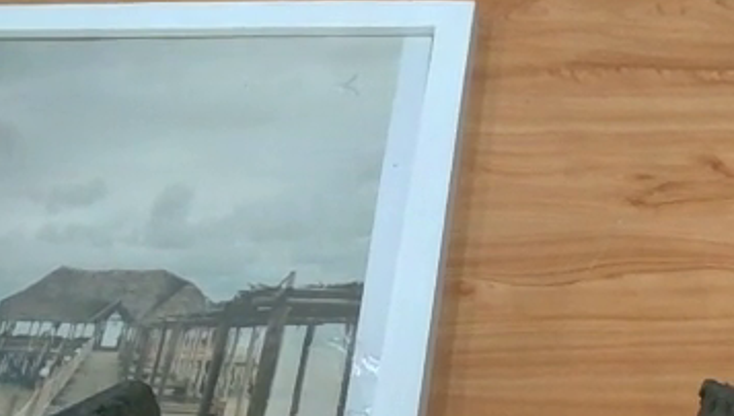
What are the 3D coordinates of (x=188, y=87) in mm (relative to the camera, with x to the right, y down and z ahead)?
(-98, -66, 517)

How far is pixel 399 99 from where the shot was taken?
18.88 inches

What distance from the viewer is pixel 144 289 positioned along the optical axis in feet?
1.461

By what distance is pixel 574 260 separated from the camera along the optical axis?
413mm

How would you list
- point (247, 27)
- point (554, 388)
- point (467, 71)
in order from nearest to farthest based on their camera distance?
point (554, 388), point (467, 71), point (247, 27)

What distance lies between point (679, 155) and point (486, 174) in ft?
0.320

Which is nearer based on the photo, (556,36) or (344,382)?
(344,382)

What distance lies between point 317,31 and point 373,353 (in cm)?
20.4

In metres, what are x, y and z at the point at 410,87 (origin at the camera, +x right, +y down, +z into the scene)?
(0.025, -0.064, 0.483)

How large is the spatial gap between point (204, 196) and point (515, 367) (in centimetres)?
18.6

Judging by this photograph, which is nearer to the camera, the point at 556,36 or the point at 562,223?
the point at 562,223

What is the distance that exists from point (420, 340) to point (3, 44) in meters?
0.340

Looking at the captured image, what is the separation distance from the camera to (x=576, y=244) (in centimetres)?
41.8

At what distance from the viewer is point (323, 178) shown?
18.13 inches

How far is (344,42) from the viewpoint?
0.511 meters

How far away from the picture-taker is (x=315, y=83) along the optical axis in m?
0.498

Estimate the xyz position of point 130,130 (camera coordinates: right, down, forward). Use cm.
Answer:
(-12.8, -4.1, 50.7)

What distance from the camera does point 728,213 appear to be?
0.410 metres

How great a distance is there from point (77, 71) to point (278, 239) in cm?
18.3

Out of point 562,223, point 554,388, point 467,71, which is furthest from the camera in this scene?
point 467,71

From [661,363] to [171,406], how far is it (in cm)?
22.2

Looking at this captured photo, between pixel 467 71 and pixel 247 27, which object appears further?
pixel 247 27

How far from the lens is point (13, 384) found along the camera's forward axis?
0.430 metres
